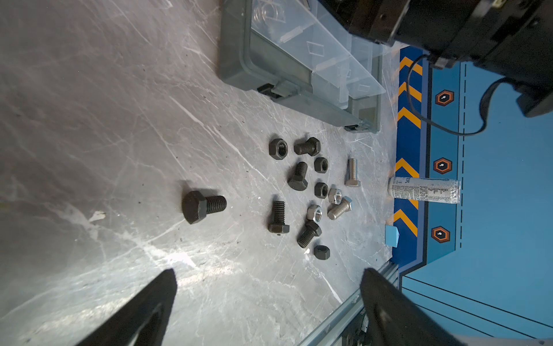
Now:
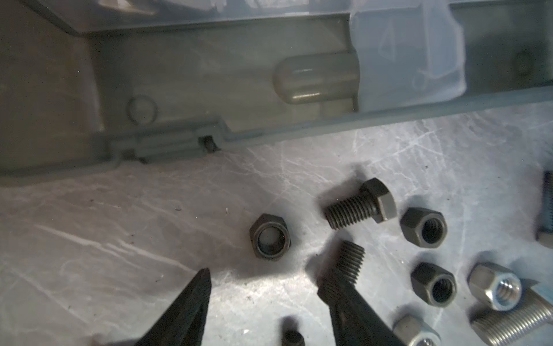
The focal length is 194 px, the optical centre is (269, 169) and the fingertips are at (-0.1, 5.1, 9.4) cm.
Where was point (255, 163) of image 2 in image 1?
[275, 114]
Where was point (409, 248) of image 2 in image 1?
[315, 175]
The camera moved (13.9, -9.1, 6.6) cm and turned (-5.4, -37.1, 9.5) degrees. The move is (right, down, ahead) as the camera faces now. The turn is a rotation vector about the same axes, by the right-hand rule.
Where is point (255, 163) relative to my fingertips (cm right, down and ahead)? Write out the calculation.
In image 1: (275, 114)
Lens distortion: small
Without the rotation = (275, 114) rotated by (5.4, 37.1, -9.5) degrees = (412, 62)
Disparity in x = 412 - 255 = 157 px
Pixels from centre = 412 - 269 = 143 px
Depth = (focal length * move right - pixels from centre * move ahead) / disparity = (194 * 13.9 - 143 * 6.6) / 157 = (2696.6 - 943.8) / 157 = 1752.8 / 157 = 11.2 cm
Right of the camera = (x - centre x) * depth / focal length = (255 - 269) * 11.2 / 194 = -0.8 cm
Down from the camera = (y - centre y) * depth / focal length = (163 - 169) * 11.2 / 194 = -0.3 cm
Offset = (right, down, depth) - fingertips = (-0.8, -0.3, 11.2) - (-0.1, 5.1, 9.4) = (-0.7, -5.4, 1.8) cm
Between the fingers? no
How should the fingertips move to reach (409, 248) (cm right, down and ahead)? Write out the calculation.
In image 1: (315, 175)
Lens distortion: small
Without the rotation = (315, 175) rotated by (5.4, 37.1, -9.5) degrees = (503, 128)
Disparity in y = 128 - 248 = -120 px
Pixels from centre = 128 - 169 = -41 px
Depth = (focal length * move down - pixels from centre * move ahead) / disparity = (194 * (-9.1) - (-41) * 6.6) / (-120) = (-1765.4 - (-270.6)) / (-120) = -1494.8 / (-120) = 12.5 cm
Right of the camera ≈ 9.1 cm
Down from the camera ≈ 4.8 cm
Offset = (right, down, depth) - fingertips = (9.1, 4.8, 12.5) - (-0.1, 5.1, 9.4) = (9.2, -0.3, 3.1) cm
Between the fingers? no
